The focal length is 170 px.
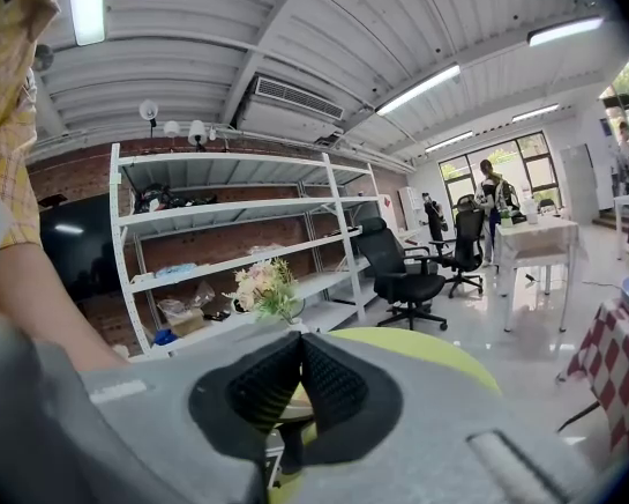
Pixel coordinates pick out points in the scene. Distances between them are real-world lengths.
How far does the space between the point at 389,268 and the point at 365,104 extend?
2.310 metres

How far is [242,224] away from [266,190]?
0.587 metres

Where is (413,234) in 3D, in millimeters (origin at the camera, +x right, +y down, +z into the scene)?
(2336, -409, 3864)

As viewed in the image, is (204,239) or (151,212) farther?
(204,239)

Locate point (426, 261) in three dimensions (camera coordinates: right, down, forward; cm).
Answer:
(119.3, 10.7, 172.1)

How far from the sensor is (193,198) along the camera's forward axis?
1.114 m

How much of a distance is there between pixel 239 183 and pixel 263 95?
1.047 meters

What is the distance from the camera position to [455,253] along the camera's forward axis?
187.3cm

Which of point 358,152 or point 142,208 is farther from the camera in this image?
point 358,152

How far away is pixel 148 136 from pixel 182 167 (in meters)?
1.047

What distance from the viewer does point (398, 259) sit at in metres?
1.838

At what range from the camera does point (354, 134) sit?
128.22 inches

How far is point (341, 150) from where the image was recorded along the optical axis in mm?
3070

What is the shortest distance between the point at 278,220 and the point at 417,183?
18.469 ft

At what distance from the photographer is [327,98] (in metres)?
2.106

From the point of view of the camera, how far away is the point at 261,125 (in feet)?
6.320

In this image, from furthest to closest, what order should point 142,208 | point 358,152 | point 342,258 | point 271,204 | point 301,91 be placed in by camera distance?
1. point 358,152
2. point 342,258
3. point 301,91
4. point 271,204
5. point 142,208

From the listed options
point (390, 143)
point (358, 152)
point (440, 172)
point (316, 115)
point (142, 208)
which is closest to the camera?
point (142, 208)

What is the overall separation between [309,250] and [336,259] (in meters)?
0.537

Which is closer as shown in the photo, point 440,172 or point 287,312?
point 287,312

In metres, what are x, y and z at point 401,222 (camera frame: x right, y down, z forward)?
(2.687, -0.896, 5.153)

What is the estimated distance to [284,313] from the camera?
41.2 cm

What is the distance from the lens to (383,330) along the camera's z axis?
1.839 ft
